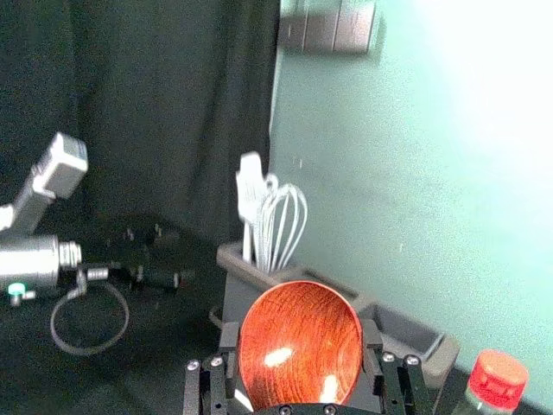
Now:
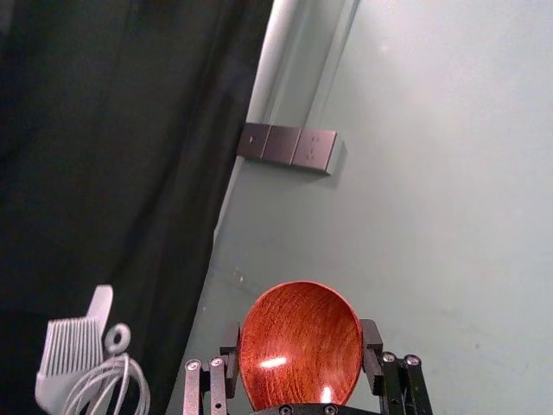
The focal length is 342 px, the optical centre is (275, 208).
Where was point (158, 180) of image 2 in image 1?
[212, 87]
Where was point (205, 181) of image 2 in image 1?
[252, 80]
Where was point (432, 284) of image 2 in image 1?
[476, 135]
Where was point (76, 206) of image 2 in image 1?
[153, 123]
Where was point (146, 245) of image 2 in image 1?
[214, 149]
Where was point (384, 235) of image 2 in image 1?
[429, 100]
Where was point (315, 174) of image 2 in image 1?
[357, 53]
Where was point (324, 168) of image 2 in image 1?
[366, 46]
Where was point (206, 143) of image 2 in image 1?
[247, 43]
